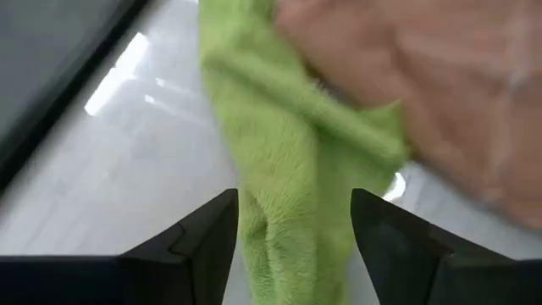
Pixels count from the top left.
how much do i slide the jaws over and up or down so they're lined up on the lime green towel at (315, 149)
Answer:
right 1.5cm and up 0.2cm
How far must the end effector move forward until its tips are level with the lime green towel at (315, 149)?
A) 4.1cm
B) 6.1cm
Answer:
B
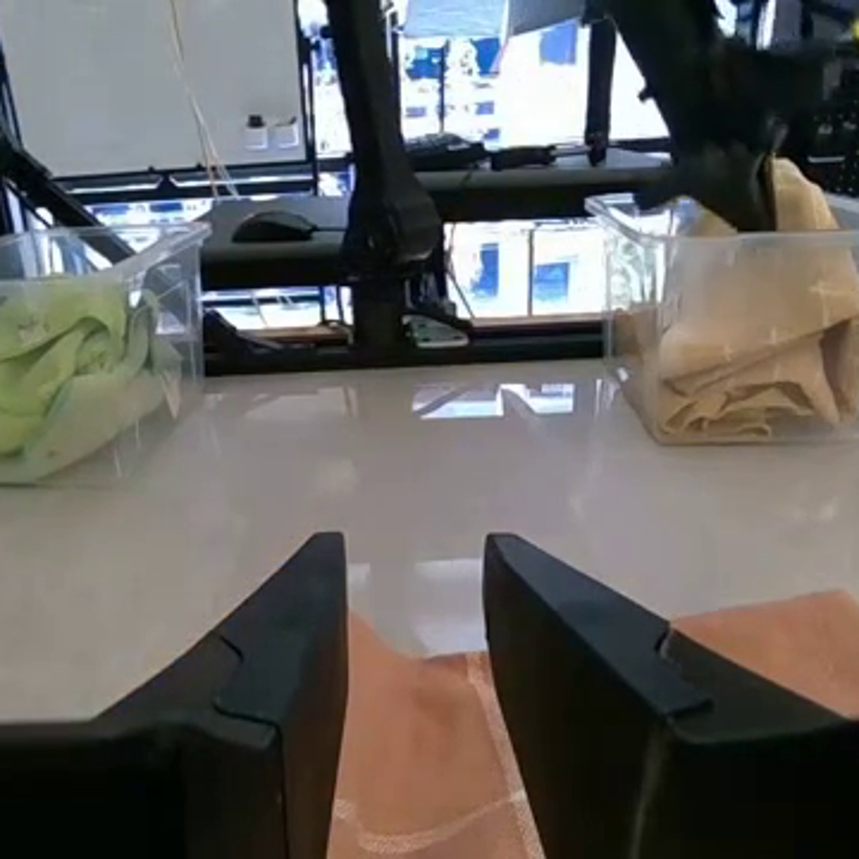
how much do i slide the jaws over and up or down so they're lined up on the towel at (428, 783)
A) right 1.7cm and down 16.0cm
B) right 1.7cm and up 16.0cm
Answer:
A
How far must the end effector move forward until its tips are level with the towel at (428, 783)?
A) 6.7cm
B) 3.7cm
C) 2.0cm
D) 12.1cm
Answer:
D
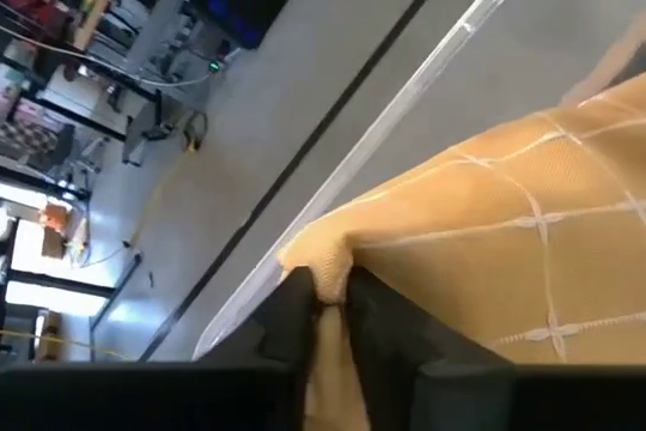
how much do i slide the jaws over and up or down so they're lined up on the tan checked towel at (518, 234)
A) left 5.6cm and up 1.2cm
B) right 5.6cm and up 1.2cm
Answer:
B
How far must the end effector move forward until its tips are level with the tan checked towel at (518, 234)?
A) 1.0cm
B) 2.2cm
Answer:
A
